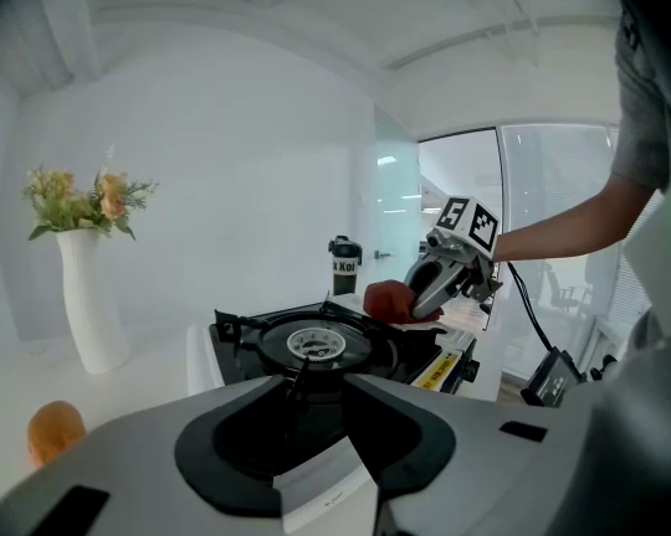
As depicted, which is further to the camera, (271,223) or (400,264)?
(400,264)

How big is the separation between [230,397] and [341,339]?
0.17 m

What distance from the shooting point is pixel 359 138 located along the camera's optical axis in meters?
1.36

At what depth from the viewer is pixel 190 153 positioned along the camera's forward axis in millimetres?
665

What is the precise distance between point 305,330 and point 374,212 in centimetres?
150.2

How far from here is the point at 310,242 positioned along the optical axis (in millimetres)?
1201

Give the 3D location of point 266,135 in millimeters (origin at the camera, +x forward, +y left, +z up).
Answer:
(905, 368, 758)

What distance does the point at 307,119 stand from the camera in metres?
1.06

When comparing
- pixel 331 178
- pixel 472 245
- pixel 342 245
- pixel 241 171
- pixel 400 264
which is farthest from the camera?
pixel 400 264

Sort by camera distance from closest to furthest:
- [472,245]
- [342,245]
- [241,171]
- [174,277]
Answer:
[472,245] < [342,245] < [174,277] < [241,171]

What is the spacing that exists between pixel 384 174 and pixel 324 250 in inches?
37.02

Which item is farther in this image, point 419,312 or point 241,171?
point 241,171

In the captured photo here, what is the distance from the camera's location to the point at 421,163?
2.09 metres

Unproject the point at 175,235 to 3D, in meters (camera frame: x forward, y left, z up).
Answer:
(0.677, 0.721, 0.166)

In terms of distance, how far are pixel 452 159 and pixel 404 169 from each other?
2.202 ft

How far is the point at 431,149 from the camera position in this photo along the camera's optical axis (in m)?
1.91

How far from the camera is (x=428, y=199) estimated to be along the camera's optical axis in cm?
230.1

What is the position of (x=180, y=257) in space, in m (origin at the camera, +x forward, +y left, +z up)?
(0.703, 0.713, 0.062)

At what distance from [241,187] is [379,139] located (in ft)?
4.31

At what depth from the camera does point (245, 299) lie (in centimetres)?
95.2

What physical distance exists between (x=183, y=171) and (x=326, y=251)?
959 millimetres

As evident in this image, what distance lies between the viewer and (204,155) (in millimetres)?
710
